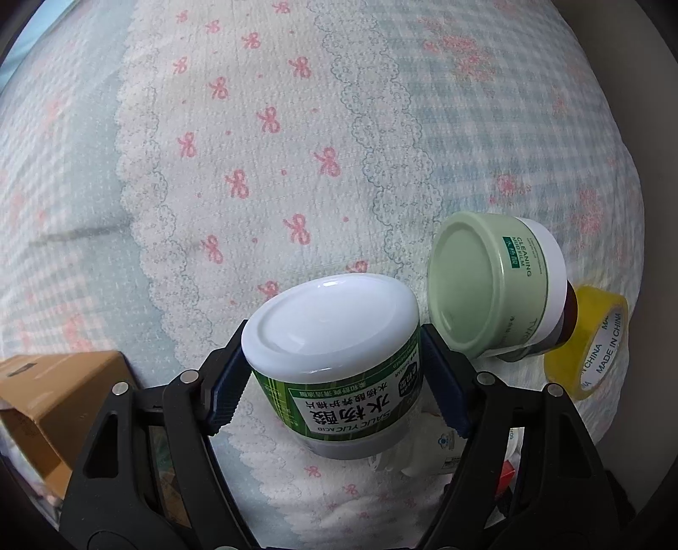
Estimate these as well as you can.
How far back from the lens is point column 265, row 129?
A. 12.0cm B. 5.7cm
A

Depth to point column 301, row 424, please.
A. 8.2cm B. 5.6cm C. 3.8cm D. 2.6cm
A

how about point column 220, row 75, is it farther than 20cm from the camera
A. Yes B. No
B

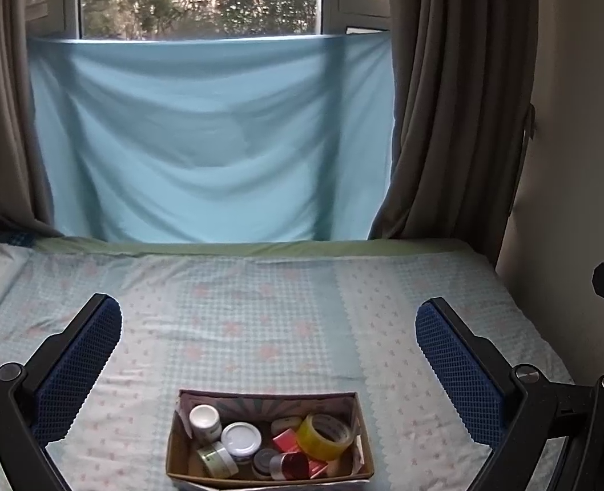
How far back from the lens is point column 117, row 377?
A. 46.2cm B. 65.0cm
B

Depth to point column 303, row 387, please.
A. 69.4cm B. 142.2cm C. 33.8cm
A

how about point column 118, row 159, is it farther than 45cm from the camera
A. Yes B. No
A

